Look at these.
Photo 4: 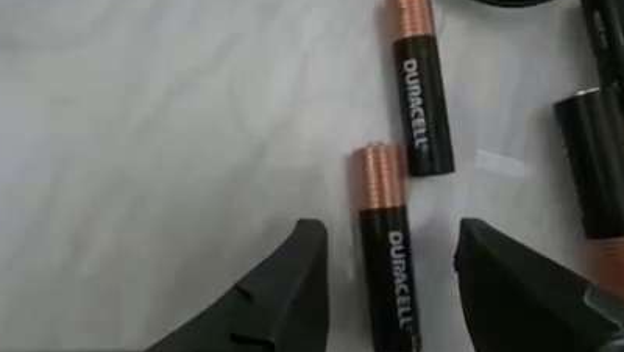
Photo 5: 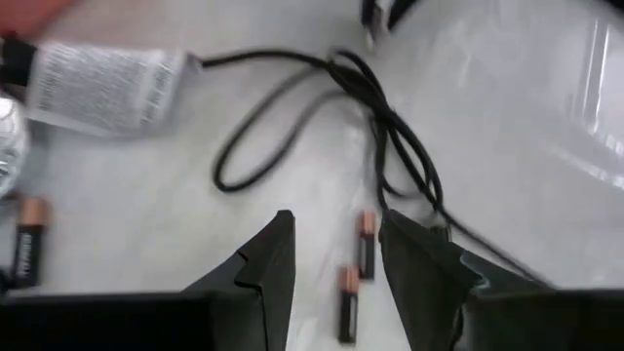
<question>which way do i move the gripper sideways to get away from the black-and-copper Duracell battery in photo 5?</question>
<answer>right</answer>
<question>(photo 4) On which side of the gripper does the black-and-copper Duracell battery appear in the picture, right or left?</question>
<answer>right</answer>
